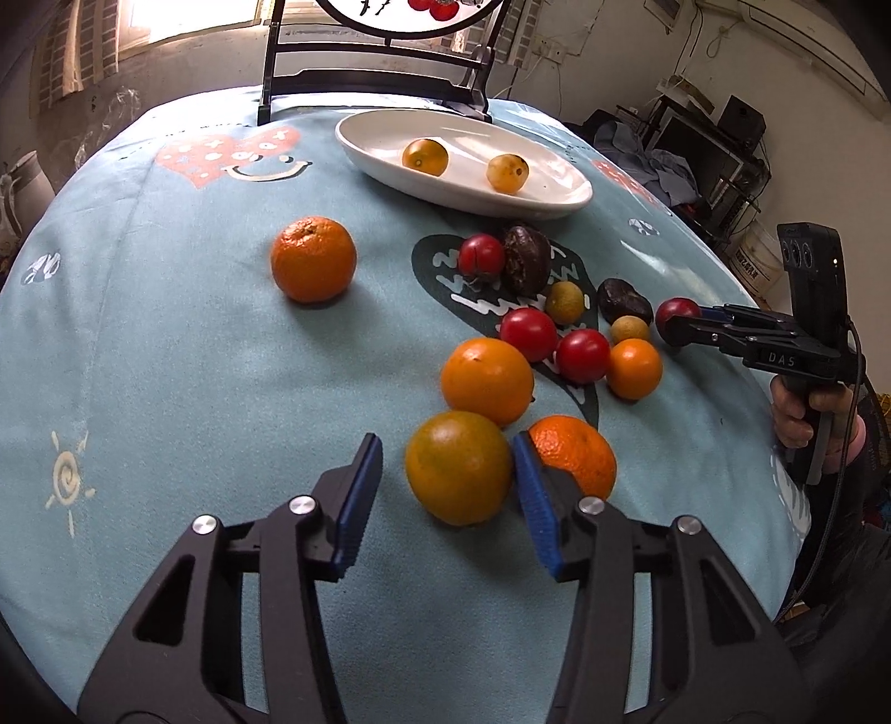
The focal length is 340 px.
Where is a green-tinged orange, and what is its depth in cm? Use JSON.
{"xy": [458, 468], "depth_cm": 10.2}
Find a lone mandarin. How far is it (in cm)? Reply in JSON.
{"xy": [313, 259], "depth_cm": 14.7}
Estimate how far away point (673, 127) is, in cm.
107.4
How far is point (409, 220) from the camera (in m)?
0.229
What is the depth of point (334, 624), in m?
0.085
